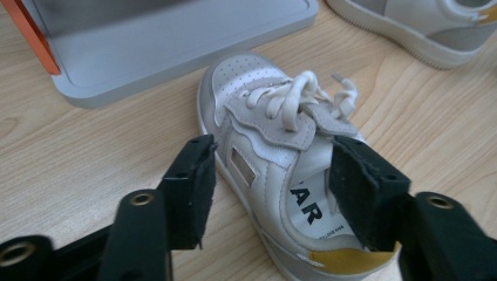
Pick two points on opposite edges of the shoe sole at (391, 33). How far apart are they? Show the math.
Actual size: about 13.1 cm
Edge pixels: (336, 13), (466, 61)
Size in the image = sqrt((466 - 336)^2 + (61 - 13)^2) = 139 px
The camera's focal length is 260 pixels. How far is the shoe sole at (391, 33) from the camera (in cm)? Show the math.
Depth = focal length * actual size / size in the image = 260 * 13.1 / 139 = 24.5 cm
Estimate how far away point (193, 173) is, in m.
0.077
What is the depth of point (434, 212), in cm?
6.1
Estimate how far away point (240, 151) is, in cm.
13.0
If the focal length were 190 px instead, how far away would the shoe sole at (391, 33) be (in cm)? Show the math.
Depth = focal length * actual size / size in the image = 190 * 13.1 / 139 = 17.9 cm
